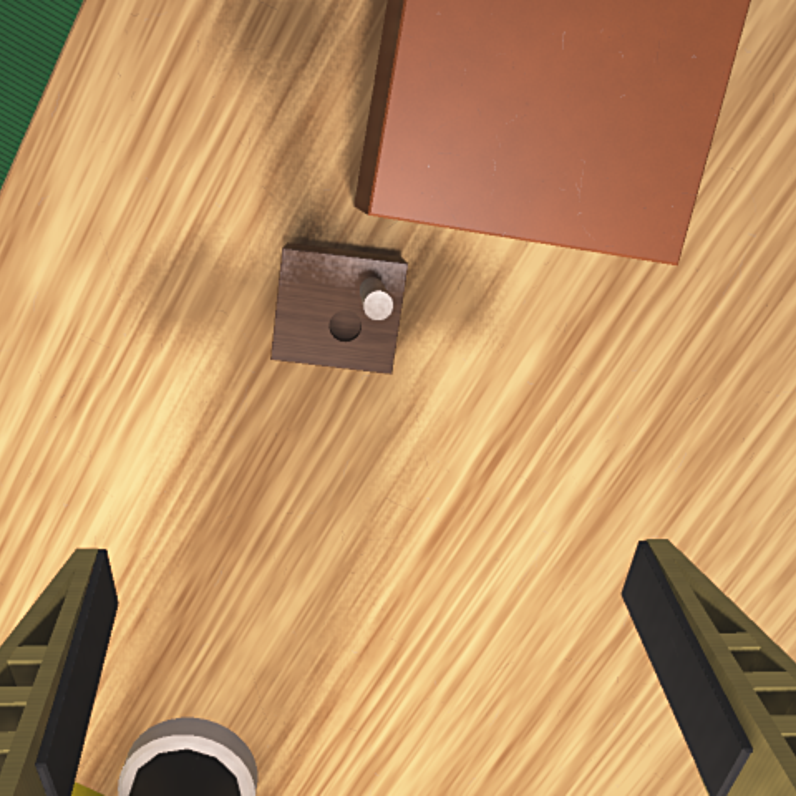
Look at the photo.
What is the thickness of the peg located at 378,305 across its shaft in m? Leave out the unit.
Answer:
0.013
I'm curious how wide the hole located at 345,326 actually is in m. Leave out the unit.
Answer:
0.017
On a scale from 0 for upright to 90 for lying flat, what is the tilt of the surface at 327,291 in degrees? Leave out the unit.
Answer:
90
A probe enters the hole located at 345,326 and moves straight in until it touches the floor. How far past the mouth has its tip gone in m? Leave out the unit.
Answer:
0.007
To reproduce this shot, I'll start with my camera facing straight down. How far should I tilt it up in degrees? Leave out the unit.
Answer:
16
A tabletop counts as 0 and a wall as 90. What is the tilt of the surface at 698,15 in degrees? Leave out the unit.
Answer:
0
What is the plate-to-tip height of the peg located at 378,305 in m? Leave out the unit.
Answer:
0.057
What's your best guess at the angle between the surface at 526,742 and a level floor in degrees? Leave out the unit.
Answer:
0
